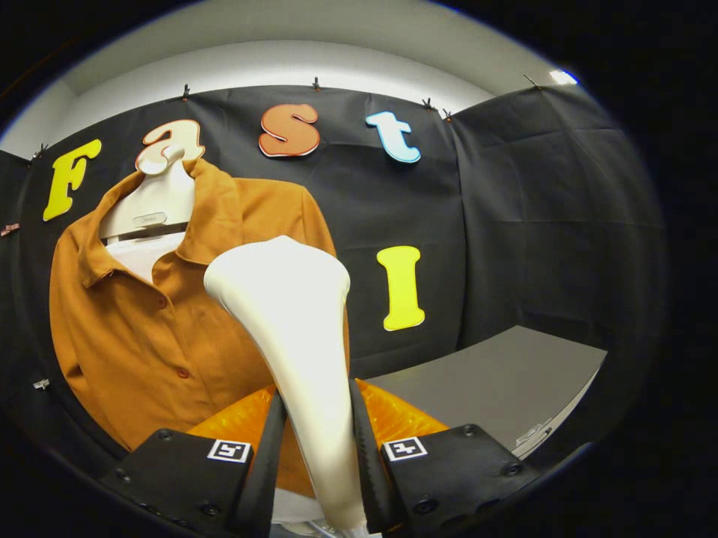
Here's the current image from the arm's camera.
Give the depth of the spot at pixel column 343, row 179 relative to the camera. Measure in millimeters. Reply in plain English.
749mm from the camera.
Give the depth of the spot at pixel column 123, row 372 relative to the camera. Measure in millimeters. Reply in plain English.
160mm from the camera.
Give the depth of the spot at pixel column 419, row 386 relative to the camera. Measure in millimeters. Reply in plain English.
366mm from the camera.
Give the depth of the spot at pixel column 296, row 128 relative to the camera. Measure in millimeters. Reply in plain English.
667mm from the camera.
Give the depth of the spot at pixel column 165, row 243 relative to the camera. Measure in millimeters. Reply in plain English.
205mm from the camera.
Give the depth of the spot at pixel column 187, row 359 relative to the camera. Measure in millimeters. Reply in plain English.
199mm from the camera.
Any idea how far the spot at pixel column 123, row 372 is from the spot at pixel column 296, row 128 in millimeters? Reply in plain English.
It comes to 855mm.
